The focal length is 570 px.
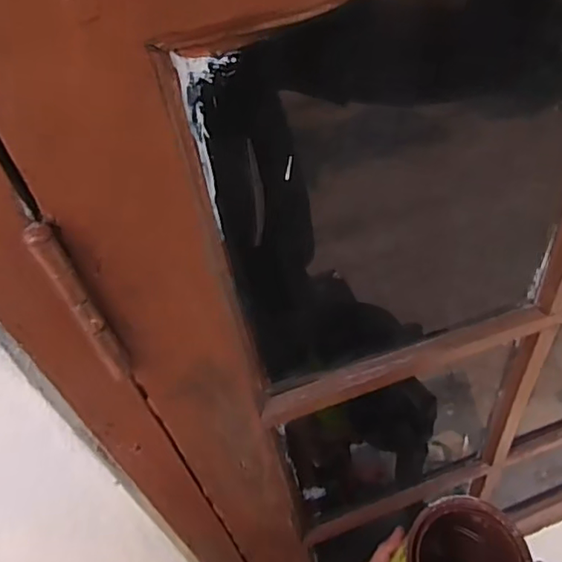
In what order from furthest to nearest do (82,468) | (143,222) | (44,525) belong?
(44,525)
(82,468)
(143,222)

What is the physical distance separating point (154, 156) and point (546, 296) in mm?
321

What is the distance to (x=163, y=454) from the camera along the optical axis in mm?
405

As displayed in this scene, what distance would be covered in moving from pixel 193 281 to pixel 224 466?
212 mm

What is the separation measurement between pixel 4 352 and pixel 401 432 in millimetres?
514

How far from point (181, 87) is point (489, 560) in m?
0.46

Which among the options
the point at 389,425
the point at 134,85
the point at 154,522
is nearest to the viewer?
the point at 134,85

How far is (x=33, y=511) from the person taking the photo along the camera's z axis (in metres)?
0.40

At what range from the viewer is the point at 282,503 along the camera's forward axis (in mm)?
534

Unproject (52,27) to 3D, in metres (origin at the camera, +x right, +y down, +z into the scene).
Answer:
(-0.074, -0.082, 0.192)

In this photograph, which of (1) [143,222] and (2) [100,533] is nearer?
(1) [143,222]

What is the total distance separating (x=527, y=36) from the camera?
0.48 metres

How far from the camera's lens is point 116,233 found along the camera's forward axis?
0.844 ft

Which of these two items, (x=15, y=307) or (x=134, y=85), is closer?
(x=134, y=85)

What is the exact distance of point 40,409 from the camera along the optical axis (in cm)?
32.4

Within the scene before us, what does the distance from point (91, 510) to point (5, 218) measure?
0.892 ft

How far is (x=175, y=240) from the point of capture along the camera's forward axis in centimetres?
26.9

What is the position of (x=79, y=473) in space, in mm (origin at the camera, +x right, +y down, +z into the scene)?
(-133, 128, 385)

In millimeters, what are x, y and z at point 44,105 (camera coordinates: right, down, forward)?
(-84, -62, 210)

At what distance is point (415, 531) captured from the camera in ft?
1.55

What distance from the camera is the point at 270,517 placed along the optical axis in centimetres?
55.0

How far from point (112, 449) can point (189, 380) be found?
7.4 cm

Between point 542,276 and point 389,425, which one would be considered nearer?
point 542,276
